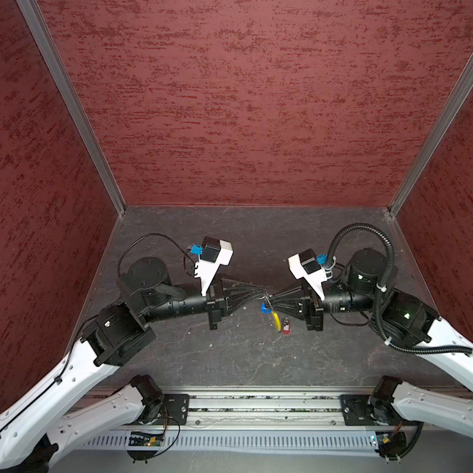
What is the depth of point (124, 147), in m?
1.048
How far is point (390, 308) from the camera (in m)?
0.487
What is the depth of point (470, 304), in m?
0.853
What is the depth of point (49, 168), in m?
0.827
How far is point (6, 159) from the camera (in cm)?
66.5
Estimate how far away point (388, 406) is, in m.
0.646
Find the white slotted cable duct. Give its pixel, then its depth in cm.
(174, 442), 69.8 cm
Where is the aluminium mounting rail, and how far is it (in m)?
(207, 410), 0.767 m
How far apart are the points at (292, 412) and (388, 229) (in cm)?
79.6
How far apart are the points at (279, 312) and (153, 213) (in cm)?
67.3
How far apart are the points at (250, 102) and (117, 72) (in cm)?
40.8
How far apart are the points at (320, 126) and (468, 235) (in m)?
0.572
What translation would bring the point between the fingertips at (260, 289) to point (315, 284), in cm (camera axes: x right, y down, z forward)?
9.4, -1.2, -2.3
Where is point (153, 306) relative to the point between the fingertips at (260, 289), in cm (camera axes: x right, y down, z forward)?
-16.9, 1.2, -7.9
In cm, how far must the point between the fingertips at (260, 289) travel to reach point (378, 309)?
20.4
